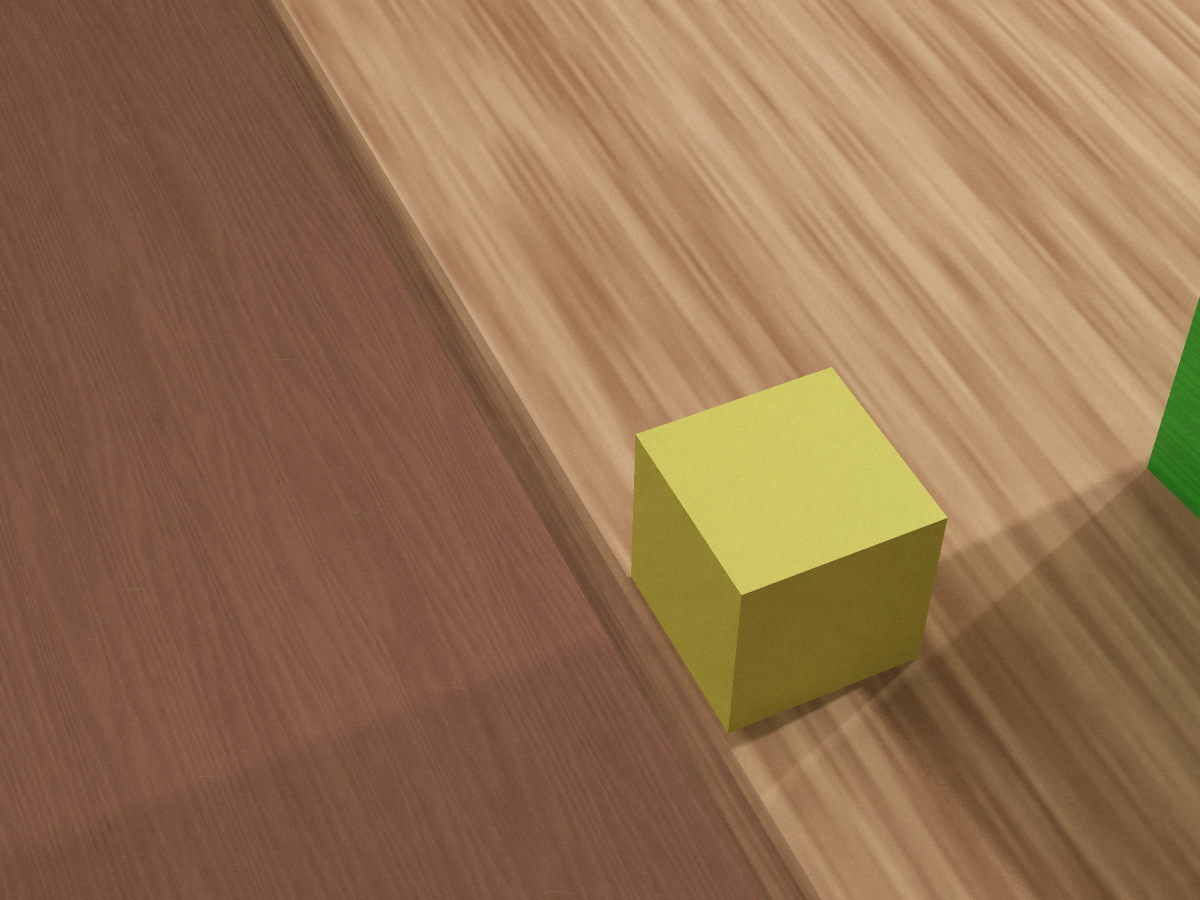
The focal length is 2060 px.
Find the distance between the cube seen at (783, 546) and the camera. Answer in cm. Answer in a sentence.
The camera is 41.6 centimetres from the cube seen at (783, 546).
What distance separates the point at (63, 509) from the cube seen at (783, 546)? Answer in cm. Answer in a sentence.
I get 130.8 centimetres.
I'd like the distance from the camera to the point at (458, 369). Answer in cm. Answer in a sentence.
Its depth is about 55.1 centimetres.
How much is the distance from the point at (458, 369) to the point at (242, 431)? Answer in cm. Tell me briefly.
Roughly 117.6 centimetres in a straight line.
